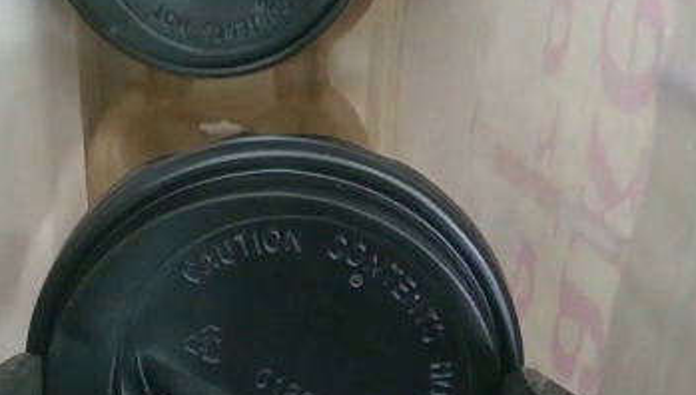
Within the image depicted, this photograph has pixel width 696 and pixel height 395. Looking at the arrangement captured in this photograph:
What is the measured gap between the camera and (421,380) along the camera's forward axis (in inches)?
5.49

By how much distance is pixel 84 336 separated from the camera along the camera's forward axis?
0.135 m

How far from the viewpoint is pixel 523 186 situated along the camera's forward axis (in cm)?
20.2

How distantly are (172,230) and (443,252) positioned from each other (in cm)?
4.3

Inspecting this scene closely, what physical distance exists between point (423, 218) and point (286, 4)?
4.10 inches

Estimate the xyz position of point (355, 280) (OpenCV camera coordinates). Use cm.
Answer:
(0.1, 1.3, 13.7)

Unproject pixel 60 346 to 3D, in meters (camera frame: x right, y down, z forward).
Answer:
(-0.046, 0.024, 0.135)

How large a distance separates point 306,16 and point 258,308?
0.109 metres

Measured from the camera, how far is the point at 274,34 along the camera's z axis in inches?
8.87

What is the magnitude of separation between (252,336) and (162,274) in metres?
0.018

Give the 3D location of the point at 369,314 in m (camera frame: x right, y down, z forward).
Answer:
(0.003, 0.019, 0.138)

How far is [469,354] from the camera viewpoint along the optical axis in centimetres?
13.9

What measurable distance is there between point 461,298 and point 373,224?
0.018 m

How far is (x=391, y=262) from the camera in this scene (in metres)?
0.136

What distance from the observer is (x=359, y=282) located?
0.137m

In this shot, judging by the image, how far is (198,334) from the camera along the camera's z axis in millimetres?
138

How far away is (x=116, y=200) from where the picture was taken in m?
0.137

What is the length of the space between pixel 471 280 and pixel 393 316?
0.014m
